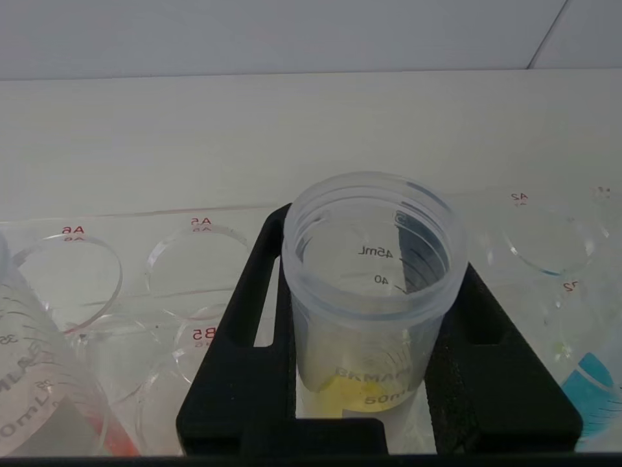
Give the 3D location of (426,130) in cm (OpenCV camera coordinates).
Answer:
(8.1, -7.2, 29.2)

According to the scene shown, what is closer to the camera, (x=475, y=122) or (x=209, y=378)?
(x=209, y=378)

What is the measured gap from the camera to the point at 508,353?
0.252ft

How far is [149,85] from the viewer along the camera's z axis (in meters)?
0.303

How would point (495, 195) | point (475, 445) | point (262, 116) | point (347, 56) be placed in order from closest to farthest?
point (475, 445)
point (495, 195)
point (262, 116)
point (347, 56)

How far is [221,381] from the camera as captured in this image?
0.237 feet

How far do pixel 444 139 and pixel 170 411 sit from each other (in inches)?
9.21

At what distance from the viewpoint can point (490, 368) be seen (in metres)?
0.074

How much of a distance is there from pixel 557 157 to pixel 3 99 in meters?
0.382

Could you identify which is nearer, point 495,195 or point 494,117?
point 495,195

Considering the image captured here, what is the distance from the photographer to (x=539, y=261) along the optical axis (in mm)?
229

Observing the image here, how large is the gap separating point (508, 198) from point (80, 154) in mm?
266

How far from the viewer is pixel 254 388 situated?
7.1 centimetres

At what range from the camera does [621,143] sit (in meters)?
0.297

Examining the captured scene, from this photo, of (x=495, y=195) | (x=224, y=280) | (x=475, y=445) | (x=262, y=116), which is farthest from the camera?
(x=262, y=116)

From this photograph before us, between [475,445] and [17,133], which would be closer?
[475,445]

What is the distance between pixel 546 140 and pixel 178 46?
10.75 inches

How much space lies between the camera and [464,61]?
33.7cm

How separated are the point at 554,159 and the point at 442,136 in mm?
77

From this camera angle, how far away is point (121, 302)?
0.202 meters

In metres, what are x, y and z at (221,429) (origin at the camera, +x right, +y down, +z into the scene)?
(-0.014, 0.030, 0.065)

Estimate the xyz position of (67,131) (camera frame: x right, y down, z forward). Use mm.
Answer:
(-158, -66, 270)

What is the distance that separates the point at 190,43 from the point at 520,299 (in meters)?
0.274
